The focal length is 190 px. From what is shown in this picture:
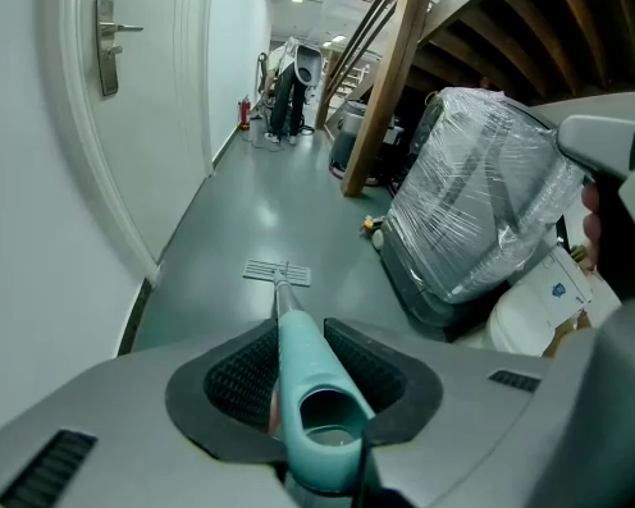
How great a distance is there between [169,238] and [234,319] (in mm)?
717

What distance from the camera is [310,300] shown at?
1119 millimetres

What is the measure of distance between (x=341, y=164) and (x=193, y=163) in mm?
1527

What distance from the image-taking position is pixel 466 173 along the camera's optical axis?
74.6 cm

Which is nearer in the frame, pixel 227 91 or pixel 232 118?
pixel 227 91

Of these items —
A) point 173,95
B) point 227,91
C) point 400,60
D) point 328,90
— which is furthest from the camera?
point 328,90

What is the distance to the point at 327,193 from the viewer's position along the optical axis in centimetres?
187.1

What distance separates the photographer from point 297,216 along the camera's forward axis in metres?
1.544

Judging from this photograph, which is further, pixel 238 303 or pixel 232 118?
pixel 232 118

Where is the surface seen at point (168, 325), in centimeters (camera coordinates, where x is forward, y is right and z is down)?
(79.9, -73.3, 38.6)

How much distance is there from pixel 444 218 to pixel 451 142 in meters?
0.388

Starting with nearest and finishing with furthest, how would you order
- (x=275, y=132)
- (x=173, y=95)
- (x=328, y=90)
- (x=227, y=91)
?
(x=173, y=95)
(x=227, y=91)
(x=275, y=132)
(x=328, y=90)

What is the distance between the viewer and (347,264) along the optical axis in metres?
1.353

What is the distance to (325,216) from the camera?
1.626 m

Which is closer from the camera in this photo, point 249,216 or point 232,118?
point 249,216

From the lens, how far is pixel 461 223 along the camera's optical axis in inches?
32.16

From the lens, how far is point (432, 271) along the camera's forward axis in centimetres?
99.9

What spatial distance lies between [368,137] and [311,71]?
114.2 cm

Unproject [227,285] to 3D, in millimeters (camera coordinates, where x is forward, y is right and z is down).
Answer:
(1033, -507, 192)

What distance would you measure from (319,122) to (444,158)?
127.88 inches

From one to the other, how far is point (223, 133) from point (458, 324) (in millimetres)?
2937

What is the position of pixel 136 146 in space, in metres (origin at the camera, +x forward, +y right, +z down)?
(0.572, -0.817, -0.465)

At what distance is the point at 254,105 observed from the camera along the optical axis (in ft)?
10.874
